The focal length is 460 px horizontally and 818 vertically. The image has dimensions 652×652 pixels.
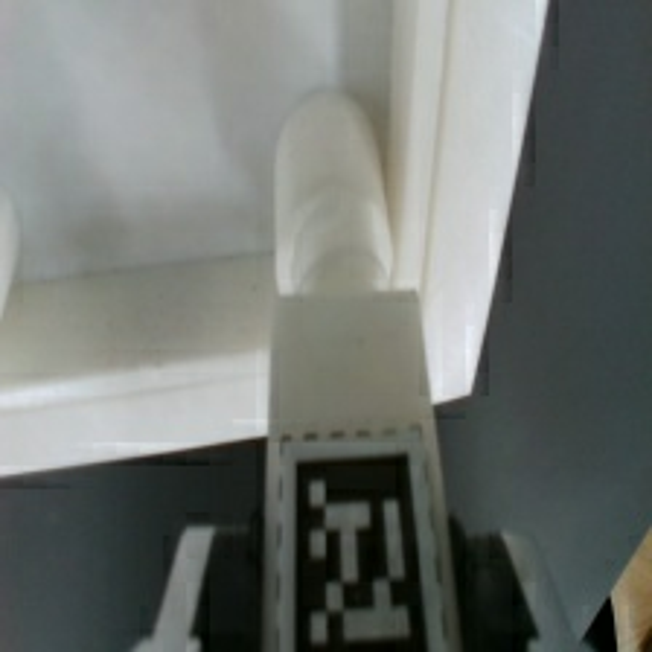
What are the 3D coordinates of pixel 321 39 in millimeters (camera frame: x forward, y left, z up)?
(128, 3, 44)

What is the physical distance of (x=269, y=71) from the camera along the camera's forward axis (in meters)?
0.13

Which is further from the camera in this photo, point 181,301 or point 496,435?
point 496,435

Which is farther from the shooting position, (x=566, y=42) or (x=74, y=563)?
(x=74, y=563)

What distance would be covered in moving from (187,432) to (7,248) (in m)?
0.06

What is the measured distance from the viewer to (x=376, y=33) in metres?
0.13

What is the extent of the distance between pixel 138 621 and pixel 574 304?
270 mm

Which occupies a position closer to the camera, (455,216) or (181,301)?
(455,216)

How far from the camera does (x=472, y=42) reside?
0.336ft

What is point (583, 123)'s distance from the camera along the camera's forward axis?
5.95 inches

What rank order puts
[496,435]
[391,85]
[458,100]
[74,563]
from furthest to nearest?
[74,563] > [496,435] > [391,85] > [458,100]

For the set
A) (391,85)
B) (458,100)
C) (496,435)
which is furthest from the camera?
(496,435)

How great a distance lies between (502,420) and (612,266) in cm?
6.5

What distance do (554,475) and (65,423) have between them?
0.770 ft

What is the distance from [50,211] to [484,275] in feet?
0.44

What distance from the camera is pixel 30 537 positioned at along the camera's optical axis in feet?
0.78

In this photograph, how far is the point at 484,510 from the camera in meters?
0.27

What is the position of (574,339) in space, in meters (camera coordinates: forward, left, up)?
(0.201, -0.106, -0.004)

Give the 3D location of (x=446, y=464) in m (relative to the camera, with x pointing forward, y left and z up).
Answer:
(0.239, -0.060, -0.042)

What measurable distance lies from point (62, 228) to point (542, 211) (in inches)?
6.48

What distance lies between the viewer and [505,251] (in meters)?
0.17

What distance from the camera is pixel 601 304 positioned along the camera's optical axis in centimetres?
19.3

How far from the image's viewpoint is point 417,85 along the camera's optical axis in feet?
0.35
